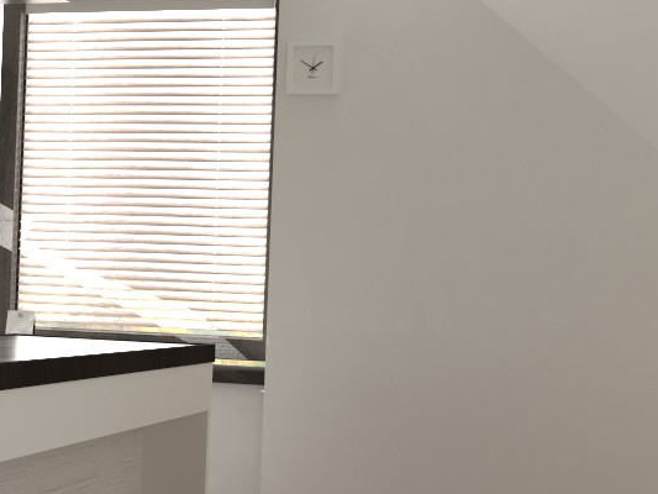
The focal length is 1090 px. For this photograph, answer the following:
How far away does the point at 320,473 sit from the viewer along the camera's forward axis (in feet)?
12.0

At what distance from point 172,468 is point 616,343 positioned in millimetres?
1437

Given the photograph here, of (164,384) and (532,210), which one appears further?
(532,210)

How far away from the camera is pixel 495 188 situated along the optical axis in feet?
11.7

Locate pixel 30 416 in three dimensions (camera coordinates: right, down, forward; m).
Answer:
(-0.61, 0.35, 2.26)

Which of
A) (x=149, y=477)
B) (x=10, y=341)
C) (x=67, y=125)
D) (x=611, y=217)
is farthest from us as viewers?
(x=67, y=125)

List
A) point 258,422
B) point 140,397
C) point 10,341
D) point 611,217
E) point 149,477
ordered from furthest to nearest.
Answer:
point 258,422 > point 611,217 > point 149,477 > point 10,341 > point 140,397

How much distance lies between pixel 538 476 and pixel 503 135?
111 cm

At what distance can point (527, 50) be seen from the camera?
356 cm

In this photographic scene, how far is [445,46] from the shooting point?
3.64 m

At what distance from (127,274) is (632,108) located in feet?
6.48

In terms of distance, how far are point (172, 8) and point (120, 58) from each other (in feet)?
0.92

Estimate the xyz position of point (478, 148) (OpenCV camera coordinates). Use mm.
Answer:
(490, -320, 3590)

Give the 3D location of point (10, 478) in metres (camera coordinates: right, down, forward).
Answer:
(-0.75, 0.54, 2.57)

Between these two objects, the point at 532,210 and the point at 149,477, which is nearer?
the point at 149,477

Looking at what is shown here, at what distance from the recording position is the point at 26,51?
4.38 metres

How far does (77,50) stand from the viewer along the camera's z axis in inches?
170

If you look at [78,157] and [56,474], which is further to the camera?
[78,157]

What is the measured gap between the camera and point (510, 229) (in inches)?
140

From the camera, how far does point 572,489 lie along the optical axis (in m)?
3.45

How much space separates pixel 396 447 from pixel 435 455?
131 millimetres

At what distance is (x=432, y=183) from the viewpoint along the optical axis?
362 cm

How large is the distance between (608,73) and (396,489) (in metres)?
1.52
